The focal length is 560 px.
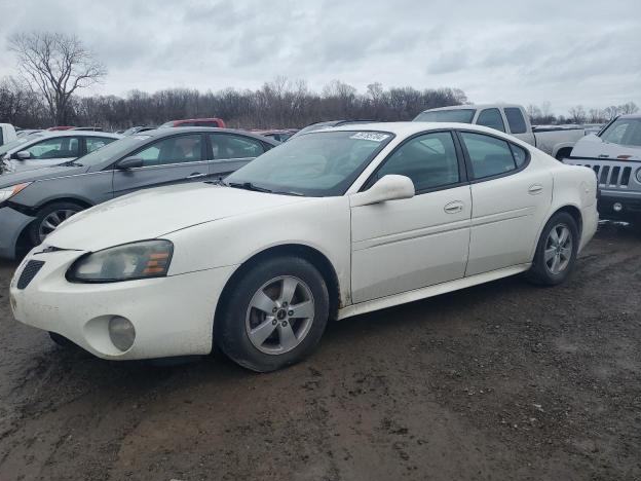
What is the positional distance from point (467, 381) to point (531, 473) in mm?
872

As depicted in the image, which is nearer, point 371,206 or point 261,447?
point 261,447

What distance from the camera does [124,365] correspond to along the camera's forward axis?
3.57 m

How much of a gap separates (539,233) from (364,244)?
197cm

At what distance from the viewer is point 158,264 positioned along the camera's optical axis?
3037 millimetres

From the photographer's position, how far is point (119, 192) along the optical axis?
6604mm

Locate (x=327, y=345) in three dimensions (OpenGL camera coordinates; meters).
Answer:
(0.05, -0.72, -3.88)

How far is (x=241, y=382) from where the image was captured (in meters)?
3.32

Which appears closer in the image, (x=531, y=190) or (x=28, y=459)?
(x=28, y=459)

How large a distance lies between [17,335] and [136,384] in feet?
4.59

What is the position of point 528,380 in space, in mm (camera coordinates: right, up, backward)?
(1234, -831, -3349)

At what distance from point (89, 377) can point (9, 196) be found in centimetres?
354

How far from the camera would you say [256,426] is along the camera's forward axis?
287cm

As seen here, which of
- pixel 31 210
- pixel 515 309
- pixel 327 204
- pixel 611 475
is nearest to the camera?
pixel 611 475

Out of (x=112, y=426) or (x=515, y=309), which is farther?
(x=515, y=309)

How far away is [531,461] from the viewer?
256 centimetres

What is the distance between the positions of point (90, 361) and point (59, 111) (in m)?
71.7

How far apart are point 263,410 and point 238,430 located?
214 mm

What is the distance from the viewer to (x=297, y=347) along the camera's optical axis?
11.5ft

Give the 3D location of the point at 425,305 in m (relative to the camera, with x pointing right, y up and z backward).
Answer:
(0.87, -0.54, -4.68)

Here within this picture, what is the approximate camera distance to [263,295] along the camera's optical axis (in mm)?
3330

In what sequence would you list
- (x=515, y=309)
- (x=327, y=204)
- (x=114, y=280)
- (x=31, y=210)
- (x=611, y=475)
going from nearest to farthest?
(x=611, y=475), (x=114, y=280), (x=327, y=204), (x=515, y=309), (x=31, y=210)

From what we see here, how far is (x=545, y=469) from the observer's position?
8.23ft
